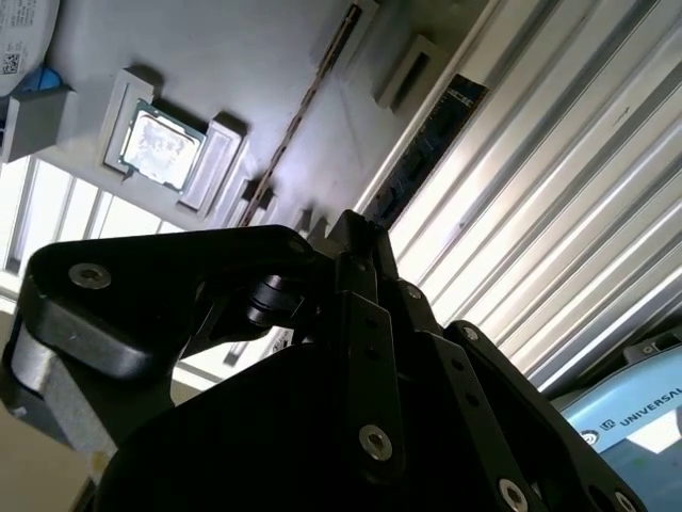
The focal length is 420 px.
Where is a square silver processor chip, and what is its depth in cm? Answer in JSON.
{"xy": [162, 146], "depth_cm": 21.9}
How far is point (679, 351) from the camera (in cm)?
26.5
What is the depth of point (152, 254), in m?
0.085
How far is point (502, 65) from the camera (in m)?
0.215
